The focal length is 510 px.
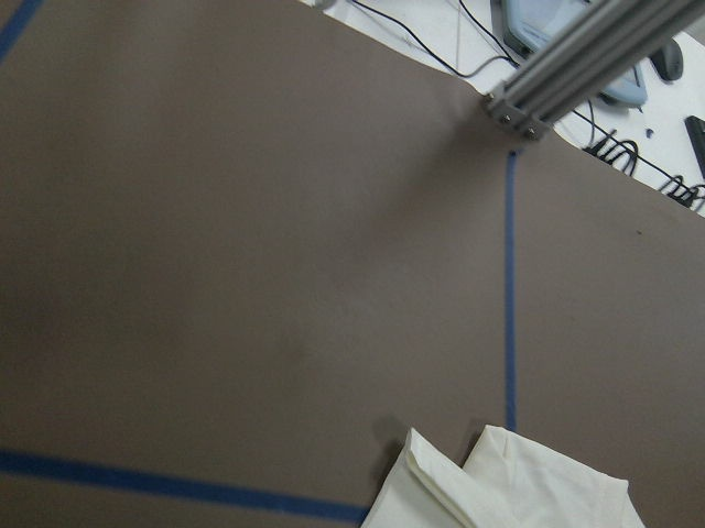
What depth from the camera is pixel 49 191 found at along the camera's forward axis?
285 mm

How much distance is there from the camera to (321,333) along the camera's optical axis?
33.1 cm

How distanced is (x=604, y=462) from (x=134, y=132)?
42.1cm

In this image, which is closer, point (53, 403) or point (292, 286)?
point (53, 403)

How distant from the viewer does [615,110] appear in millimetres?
851

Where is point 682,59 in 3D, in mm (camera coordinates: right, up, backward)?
(680, 428, -1051)

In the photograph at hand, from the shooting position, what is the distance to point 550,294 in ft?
1.476

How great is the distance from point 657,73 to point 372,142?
861 millimetres

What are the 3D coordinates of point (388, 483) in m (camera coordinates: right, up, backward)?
(0.021, -0.132, -0.312)

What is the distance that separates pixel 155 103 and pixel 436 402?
0.903ft

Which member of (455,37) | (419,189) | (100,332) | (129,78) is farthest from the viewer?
(455,37)

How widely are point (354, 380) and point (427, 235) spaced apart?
138 mm

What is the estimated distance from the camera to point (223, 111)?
36.0cm

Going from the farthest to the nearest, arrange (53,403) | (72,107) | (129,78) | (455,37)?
(455,37) > (129,78) > (72,107) > (53,403)

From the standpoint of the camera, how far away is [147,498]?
253mm

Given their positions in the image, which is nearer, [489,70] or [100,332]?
[100,332]

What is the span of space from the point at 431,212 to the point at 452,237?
26 millimetres

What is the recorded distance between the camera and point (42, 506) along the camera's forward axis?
232 mm

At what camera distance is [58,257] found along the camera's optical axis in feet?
0.902

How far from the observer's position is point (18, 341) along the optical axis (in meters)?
0.252

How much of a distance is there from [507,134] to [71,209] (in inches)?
15.45

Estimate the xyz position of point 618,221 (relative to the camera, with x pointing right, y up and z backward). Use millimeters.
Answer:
(283, 48, -545)

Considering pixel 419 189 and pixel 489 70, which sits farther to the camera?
pixel 489 70
